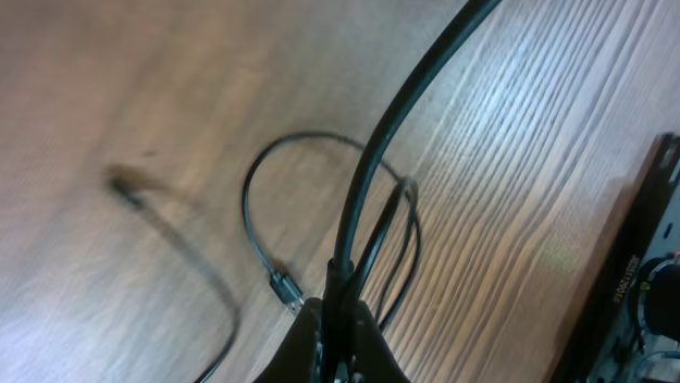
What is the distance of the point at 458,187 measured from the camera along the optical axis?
26.3 cm

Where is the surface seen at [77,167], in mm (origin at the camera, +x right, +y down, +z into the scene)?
(-137, -13, 181)

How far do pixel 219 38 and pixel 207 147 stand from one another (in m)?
0.061

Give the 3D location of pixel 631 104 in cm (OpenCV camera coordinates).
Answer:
(26.3, -7.8, 31.6)

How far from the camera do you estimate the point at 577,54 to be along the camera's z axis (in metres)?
0.287

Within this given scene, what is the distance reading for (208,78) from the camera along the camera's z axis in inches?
7.76

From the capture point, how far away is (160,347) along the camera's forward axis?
0.206 meters

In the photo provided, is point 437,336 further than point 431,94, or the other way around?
point 437,336

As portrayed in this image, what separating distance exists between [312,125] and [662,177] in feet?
1.087

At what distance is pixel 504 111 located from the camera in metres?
0.269

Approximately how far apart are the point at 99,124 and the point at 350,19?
6.14 inches

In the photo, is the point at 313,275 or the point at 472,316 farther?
the point at 472,316

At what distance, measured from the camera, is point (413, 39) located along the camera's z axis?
23.6 cm

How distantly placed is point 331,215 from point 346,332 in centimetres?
14.8

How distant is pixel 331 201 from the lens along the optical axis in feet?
0.756

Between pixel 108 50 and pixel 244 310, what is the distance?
16.4 centimetres

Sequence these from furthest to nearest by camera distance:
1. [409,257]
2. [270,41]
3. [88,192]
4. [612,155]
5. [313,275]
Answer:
[612,155] → [409,257] → [313,275] → [270,41] → [88,192]

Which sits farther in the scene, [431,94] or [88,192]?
[431,94]

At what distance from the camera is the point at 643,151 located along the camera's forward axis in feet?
1.082

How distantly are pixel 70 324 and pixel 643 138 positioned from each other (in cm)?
46.8

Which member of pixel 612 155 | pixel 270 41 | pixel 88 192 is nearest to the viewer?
pixel 88 192

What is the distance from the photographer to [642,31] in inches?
12.15

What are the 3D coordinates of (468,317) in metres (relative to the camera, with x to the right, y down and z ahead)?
(0.103, 0.101, 0.282)
